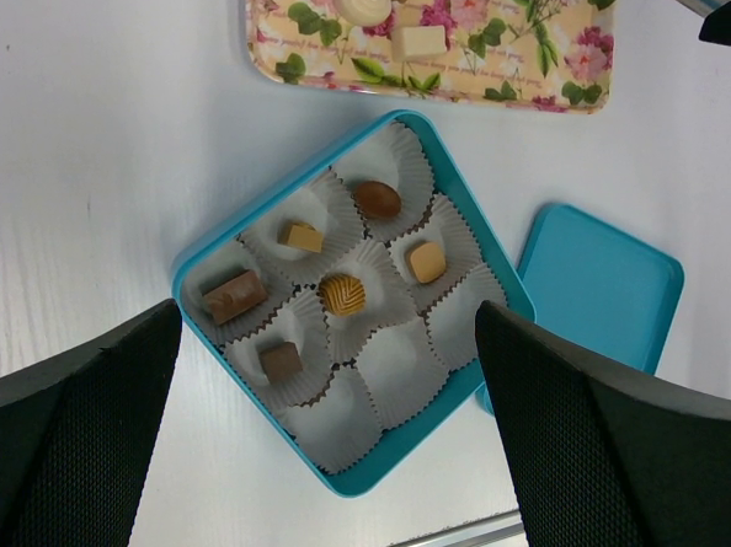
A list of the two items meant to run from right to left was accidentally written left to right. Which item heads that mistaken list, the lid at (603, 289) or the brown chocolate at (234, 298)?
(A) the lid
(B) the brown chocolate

B

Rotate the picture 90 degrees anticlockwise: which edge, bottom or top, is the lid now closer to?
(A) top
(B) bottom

A

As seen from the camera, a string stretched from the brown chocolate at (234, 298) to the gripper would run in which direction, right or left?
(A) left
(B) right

B

